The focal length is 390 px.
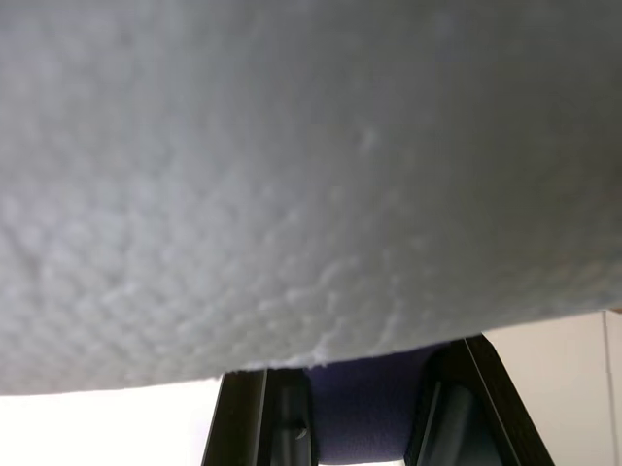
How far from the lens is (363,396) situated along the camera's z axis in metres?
0.071

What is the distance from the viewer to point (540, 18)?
0.122 feet

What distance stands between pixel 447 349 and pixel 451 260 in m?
0.028

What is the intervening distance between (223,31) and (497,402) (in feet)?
0.215

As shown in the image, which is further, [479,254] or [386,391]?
[386,391]

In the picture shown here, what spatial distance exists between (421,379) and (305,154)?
0.050 metres

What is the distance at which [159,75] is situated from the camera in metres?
0.038

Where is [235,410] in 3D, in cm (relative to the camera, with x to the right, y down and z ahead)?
(-1.2, 2.8, 6.2)

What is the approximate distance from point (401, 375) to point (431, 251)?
0.033m

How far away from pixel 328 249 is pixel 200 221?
0.59 inches

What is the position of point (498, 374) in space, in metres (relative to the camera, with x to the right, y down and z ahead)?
(0.032, 0.024, 0.065)

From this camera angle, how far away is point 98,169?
4.1cm

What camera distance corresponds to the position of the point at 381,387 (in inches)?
2.75

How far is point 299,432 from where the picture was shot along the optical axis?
0.069 meters

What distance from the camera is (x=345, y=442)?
0.074 m

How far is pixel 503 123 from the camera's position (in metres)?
0.040

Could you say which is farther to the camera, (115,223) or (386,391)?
(386,391)

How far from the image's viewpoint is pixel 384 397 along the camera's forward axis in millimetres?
71

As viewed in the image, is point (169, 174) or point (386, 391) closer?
point (169, 174)

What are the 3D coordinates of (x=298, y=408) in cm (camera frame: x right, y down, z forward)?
(-0.2, 3.1, 6.8)
